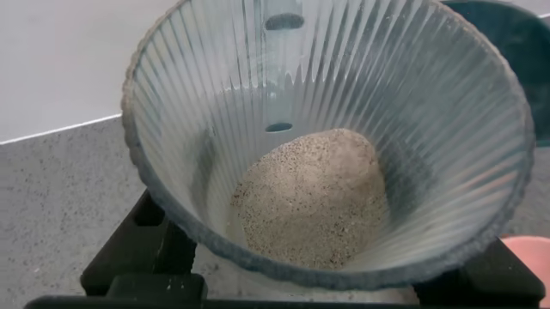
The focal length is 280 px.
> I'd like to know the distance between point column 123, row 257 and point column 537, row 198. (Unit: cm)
38.8 centimetres.
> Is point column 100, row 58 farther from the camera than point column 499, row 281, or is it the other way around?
Point column 100, row 58.
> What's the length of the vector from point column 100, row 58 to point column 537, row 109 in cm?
49.5 centimetres.
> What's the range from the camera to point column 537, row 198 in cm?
29.0 centimetres.
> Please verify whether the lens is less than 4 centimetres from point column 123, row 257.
No.
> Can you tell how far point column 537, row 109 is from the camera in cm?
30.4 centimetres.
